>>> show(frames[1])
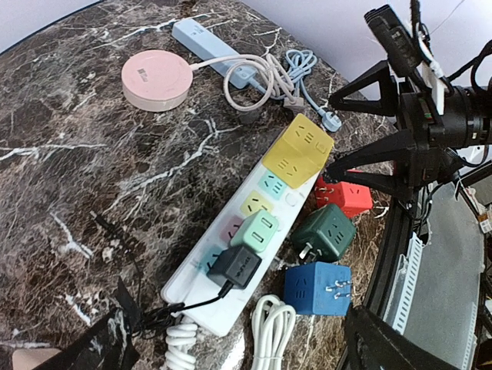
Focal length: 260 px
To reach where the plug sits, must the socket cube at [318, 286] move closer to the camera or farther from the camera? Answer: farther
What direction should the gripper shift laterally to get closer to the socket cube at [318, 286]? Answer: right
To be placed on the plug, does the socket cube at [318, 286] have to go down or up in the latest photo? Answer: up
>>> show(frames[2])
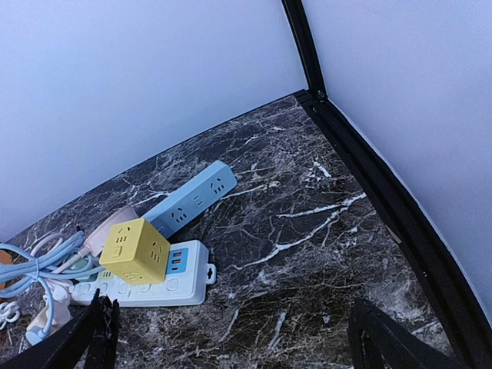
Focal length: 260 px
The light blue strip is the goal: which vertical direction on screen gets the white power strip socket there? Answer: up
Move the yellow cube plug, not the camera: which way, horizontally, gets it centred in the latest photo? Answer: right
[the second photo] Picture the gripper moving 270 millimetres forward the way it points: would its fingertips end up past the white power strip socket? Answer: yes
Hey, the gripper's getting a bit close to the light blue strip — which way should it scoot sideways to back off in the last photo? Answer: right
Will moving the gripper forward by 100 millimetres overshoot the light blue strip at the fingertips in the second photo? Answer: no
